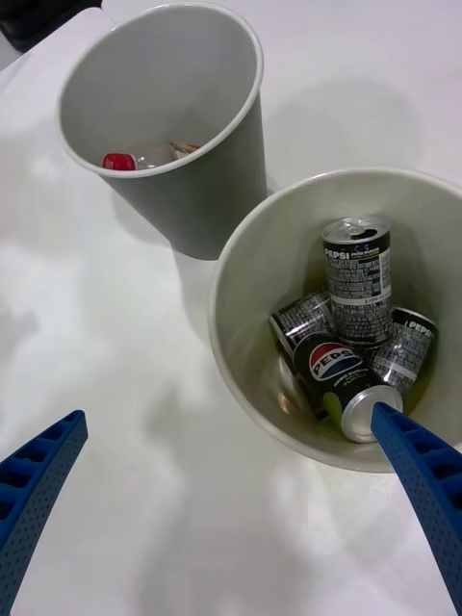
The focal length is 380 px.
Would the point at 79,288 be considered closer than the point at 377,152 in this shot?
No

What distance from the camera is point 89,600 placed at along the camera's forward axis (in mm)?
433

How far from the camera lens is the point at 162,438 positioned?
474mm

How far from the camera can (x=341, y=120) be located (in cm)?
55.0

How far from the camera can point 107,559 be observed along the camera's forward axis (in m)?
0.444

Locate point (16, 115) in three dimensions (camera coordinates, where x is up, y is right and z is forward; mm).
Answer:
(379, -406, 723)

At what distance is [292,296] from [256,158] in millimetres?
149

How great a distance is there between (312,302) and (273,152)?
0.978 ft

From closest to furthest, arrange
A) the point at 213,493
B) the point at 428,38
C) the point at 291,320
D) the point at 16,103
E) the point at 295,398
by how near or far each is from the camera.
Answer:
1. the point at 291,320
2. the point at 295,398
3. the point at 213,493
4. the point at 428,38
5. the point at 16,103

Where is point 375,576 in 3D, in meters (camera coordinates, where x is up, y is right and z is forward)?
(-0.272, 0.153, 0.383)

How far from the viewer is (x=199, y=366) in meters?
0.492

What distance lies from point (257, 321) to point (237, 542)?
0.257 metres

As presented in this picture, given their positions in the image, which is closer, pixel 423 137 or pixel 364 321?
pixel 364 321

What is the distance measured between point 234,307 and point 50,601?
427 millimetres

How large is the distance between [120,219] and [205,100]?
0.232 meters

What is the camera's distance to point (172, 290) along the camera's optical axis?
0.534 metres

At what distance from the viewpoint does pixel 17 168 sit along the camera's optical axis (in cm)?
68.0

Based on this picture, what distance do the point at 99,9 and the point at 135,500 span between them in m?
0.912

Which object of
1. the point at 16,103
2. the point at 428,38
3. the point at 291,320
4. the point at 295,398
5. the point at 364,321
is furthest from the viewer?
the point at 16,103

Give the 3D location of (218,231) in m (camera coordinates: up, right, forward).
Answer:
(0.095, -0.010, 0.454)

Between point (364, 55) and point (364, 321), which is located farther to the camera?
point (364, 55)

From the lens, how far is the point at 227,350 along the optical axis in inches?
10.88

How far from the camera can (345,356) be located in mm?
307
